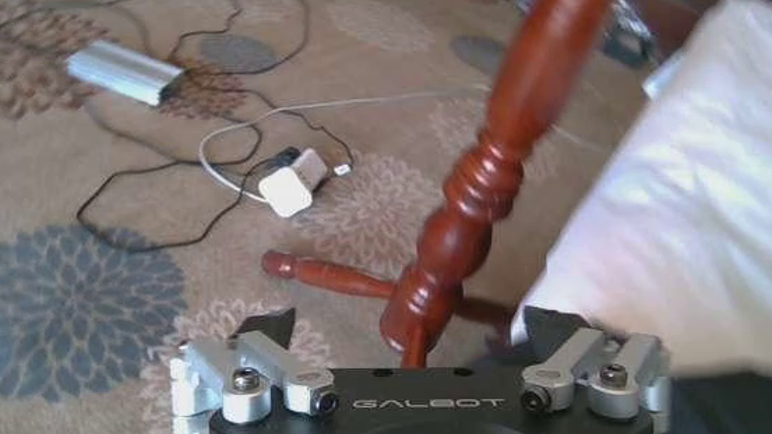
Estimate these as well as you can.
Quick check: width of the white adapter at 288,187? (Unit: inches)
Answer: roughly 3.9 inches
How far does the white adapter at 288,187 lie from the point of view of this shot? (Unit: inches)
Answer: roughly 47.2 inches
